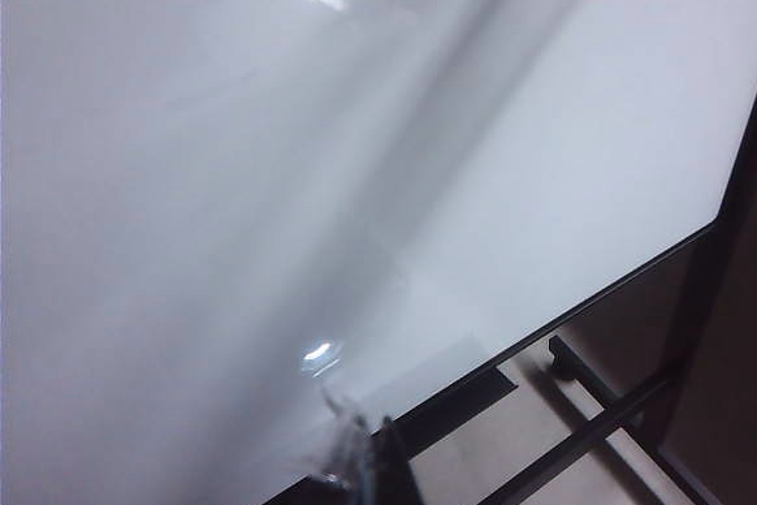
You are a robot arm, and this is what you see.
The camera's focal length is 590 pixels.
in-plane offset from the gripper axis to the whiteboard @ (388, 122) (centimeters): left 1.6, down 4.8
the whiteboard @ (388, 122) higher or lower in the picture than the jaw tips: higher
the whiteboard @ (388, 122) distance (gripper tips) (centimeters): 26.7
